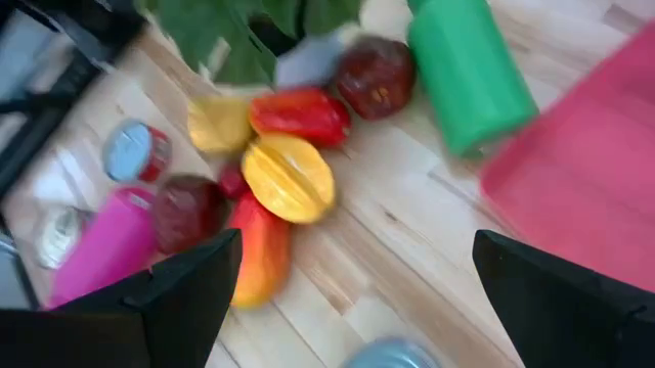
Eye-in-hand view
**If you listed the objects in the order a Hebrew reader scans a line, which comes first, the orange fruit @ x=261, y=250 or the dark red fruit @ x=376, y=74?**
the dark red fruit

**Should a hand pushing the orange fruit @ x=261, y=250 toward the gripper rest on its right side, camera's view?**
no

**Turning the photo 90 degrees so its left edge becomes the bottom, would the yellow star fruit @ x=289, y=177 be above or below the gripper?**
below

